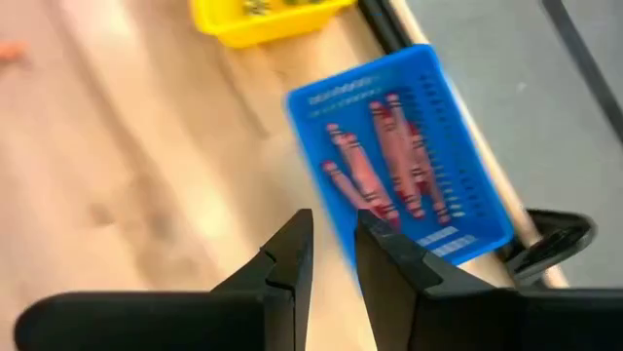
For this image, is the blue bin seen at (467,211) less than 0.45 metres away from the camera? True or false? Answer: True
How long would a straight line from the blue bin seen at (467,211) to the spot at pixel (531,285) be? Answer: About 0.089 metres.
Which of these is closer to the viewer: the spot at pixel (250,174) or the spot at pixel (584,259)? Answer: The nearer one is the spot at pixel (250,174).
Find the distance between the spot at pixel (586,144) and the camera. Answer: The camera is 1.191 metres from the spot at pixel (586,144).
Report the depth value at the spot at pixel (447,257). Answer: Somewhere near 0.223 metres.
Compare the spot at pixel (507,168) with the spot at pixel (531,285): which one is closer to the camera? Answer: The spot at pixel (531,285) is nearer the lens.
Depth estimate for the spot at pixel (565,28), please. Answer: I'd say 1.226 metres.
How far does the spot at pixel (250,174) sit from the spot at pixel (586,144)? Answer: Best guess: 1.441 metres.
